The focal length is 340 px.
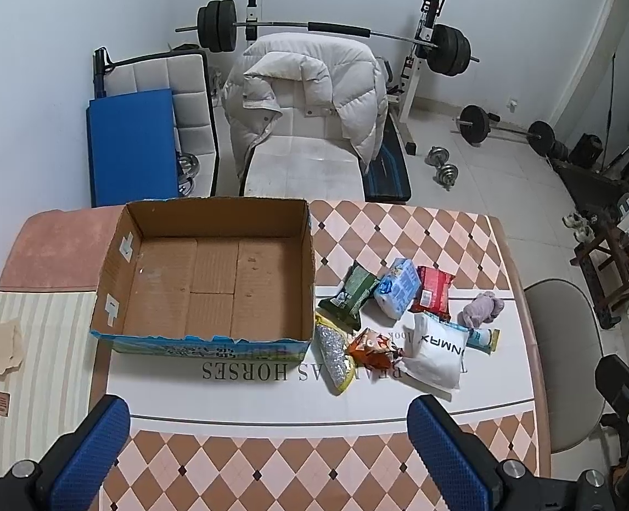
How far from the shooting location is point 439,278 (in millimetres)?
624

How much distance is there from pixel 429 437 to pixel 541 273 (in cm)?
203.5

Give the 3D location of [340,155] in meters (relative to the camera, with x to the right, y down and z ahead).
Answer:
(0.107, -0.387, 1.267)

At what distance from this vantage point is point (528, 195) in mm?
2019

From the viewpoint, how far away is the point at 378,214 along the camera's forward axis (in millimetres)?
730

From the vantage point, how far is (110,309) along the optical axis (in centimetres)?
47.8

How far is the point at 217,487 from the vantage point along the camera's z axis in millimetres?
409

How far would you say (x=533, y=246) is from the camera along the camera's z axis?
175.8cm

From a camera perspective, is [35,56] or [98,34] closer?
[35,56]

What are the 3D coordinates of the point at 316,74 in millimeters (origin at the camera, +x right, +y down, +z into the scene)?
(28, -644, 1079)

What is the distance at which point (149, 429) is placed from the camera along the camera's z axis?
0.439 m

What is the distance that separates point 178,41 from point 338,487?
2.237 m

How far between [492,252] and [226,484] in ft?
2.393

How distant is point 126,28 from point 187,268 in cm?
121.3

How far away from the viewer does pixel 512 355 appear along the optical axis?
59.1cm

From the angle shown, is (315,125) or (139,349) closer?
(139,349)

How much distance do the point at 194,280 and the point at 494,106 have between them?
2738 mm

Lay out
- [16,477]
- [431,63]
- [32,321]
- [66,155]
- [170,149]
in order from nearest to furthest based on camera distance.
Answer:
[16,477], [32,321], [66,155], [170,149], [431,63]

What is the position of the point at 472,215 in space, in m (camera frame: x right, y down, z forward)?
(0.395, -0.106, 0.774)

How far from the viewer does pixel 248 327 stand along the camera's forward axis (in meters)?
0.550

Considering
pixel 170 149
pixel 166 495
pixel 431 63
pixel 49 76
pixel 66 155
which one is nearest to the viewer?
pixel 166 495

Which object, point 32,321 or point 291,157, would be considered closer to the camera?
point 32,321

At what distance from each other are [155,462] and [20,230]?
66.0 centimetres
